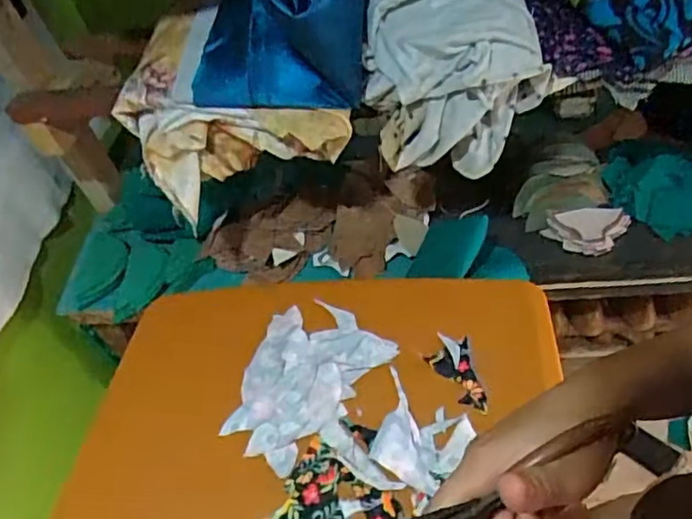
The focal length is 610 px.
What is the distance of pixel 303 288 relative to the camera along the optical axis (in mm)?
712

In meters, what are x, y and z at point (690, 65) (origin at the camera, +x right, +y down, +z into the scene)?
(0.359, -0.202, 0.597)

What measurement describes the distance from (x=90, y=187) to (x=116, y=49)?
0.691 feet

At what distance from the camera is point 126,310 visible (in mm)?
871

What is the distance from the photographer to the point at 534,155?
0.846 m

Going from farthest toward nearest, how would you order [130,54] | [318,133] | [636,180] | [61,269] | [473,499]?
[61,269], [130,54], [636,180], [318,133], [473,499]

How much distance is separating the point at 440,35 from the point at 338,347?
1.099 ft

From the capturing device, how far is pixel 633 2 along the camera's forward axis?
0.585 metres

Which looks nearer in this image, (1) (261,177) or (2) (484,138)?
(2) (484,138)

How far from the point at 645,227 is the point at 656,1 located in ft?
1.007

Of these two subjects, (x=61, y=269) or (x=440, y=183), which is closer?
(x=440, y=183)

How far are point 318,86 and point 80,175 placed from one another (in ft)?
1.577

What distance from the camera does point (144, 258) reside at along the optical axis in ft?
3.050

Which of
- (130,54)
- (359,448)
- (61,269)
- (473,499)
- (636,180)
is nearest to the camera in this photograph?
(473,499)

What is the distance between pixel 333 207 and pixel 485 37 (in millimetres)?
392

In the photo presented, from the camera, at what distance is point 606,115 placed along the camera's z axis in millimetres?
951

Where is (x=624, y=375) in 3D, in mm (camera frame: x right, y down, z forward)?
(148, 62, 310)

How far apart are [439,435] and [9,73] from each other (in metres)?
0.718

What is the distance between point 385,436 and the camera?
562mm

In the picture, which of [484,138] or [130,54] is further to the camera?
[130,54]

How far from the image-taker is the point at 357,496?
54.5 cm

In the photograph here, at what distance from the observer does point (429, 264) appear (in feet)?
2.665

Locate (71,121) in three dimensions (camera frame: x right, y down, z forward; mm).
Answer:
(-344, -175, 816)
